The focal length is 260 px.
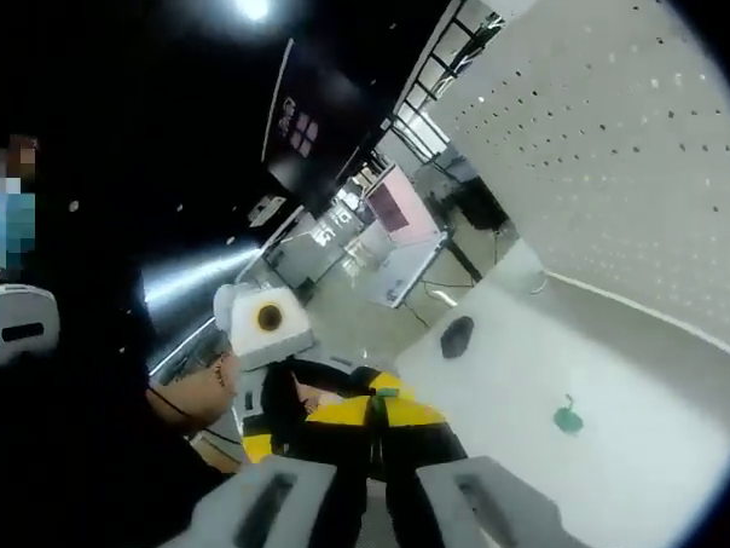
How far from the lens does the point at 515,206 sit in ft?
1.168

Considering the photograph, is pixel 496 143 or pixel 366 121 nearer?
pixel 496 143

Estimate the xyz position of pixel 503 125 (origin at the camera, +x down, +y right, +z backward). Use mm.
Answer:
(-180, 164, -236)

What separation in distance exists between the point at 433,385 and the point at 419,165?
5.779 metres

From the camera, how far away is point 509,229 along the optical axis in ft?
7.497

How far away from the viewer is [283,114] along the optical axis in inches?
24.92

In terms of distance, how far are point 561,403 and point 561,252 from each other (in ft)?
0.768

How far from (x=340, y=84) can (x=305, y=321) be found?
1.686ft

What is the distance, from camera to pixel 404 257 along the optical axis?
2.710 ft

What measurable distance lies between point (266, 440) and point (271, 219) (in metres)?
6.037

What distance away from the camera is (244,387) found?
0.586ft

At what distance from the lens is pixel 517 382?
307 millimetres

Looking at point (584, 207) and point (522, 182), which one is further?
point (522, 182)

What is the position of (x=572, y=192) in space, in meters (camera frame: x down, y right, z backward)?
(-0.097, 0.242, -0.216)

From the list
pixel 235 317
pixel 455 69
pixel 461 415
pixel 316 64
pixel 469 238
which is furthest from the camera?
pixel 455 69

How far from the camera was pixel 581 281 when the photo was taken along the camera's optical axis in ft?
1.021

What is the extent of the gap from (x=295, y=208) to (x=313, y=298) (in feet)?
7.462

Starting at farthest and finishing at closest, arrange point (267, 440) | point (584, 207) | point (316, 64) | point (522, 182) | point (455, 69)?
point (455, 69) > point (316, 64) > point (522, 182) > point (584, 207) > point (267, 440)

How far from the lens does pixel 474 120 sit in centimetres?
27.5

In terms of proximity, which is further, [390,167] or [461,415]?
[390,167]

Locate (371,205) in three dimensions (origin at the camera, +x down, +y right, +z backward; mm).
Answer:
(-260, 24, -942)

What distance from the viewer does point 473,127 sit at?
11.43 inches

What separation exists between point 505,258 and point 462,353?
282mm
